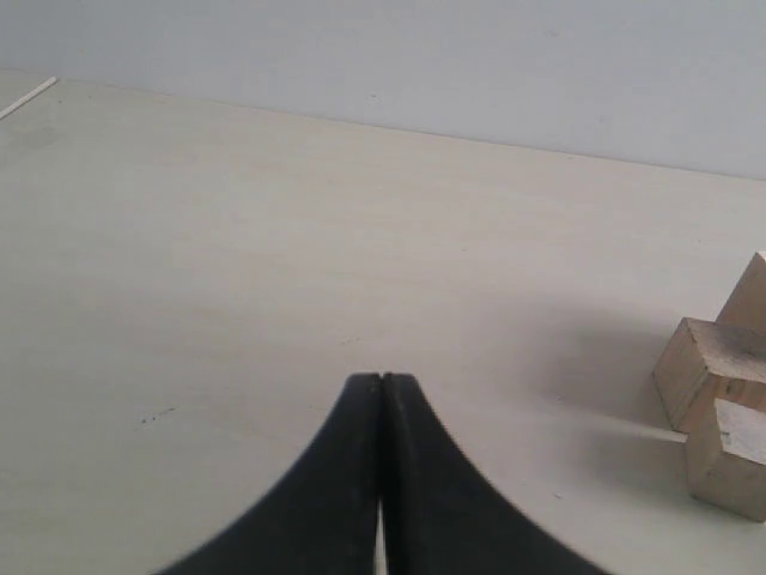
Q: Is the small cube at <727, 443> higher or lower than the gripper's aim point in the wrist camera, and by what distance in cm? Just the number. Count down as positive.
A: +11.9
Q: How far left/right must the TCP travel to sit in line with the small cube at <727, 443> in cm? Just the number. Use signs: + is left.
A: -17.2
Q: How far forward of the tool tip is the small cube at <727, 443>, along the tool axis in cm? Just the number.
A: 14.7
